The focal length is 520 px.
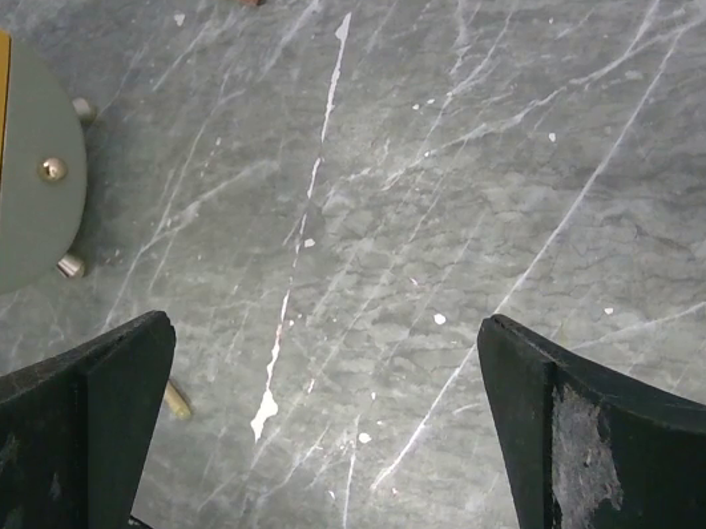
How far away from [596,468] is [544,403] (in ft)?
0.067

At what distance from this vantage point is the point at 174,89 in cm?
46.5

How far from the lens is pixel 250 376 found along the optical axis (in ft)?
1.298

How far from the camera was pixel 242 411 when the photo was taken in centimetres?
39.6

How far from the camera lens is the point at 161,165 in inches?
18.20

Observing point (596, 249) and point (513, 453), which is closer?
point (513, 453)

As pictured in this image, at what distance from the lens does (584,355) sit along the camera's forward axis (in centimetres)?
29.6

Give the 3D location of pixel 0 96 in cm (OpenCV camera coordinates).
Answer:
(-28.2, -13.5, 40.9)

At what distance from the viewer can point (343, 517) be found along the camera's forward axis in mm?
350

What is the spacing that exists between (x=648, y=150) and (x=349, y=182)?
18.8 cm

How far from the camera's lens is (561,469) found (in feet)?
0.311

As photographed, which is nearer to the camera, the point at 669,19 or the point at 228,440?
the point at 669,19

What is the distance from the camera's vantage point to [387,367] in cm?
34.8

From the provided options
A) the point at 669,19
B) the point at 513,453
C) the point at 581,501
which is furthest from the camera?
the point at 669,19

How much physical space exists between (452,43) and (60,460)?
342 millimetres

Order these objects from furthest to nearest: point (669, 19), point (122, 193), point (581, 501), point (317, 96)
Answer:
point (122, 193) → point (317, 96) → point (669, 19) → point (581, 501)

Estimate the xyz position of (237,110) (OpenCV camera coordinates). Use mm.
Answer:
(-96, -127, 430)

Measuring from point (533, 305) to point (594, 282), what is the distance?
0.036 metres

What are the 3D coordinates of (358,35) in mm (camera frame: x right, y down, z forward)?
(4, -170, 386)

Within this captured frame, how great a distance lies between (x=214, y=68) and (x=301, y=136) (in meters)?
0.117

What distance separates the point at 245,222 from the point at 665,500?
37.5cm

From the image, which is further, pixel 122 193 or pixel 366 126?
pixel 122 193

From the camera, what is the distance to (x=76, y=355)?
11.1 centimetres
